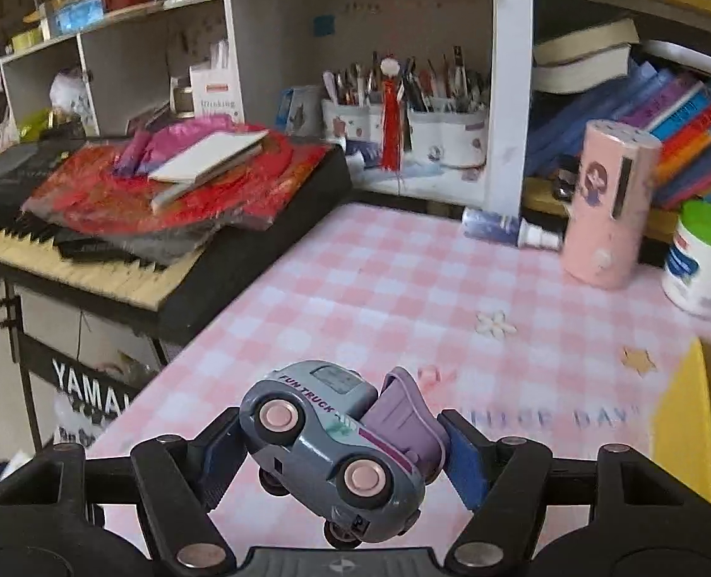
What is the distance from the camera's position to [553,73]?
0.472 m

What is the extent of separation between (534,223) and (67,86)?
1.067 metres

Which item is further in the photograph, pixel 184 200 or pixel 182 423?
pixel 184 200

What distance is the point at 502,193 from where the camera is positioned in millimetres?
534

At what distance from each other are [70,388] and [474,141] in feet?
3.247

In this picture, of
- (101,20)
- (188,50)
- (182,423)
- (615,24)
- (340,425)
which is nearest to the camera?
(340,425)

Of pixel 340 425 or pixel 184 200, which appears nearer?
pixel 340 425

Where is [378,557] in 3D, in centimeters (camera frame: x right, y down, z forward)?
(0.3, 3.6, 5.5)

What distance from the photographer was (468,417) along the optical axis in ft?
1.082

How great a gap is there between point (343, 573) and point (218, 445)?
60 mm

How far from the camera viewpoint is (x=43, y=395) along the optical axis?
1142 mm

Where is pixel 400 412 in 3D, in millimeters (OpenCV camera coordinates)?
(12, 32, 120)

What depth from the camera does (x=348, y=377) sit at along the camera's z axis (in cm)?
12.7

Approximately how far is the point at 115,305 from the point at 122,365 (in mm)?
987

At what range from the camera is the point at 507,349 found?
389mm

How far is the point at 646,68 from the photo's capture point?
451 mm

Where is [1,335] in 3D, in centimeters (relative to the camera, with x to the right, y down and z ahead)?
(-150.5, 18.7, 159.2)

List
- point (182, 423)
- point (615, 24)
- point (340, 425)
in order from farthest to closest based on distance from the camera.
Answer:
1. point (615, 24)
2. point (182, 423)
3. point (340, 425)

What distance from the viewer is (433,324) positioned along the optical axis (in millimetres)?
419

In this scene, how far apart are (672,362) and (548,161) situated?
31.3 cm

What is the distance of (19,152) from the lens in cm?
84.4

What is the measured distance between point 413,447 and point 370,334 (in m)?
0.296

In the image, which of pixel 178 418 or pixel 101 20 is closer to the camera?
pixel 178 418
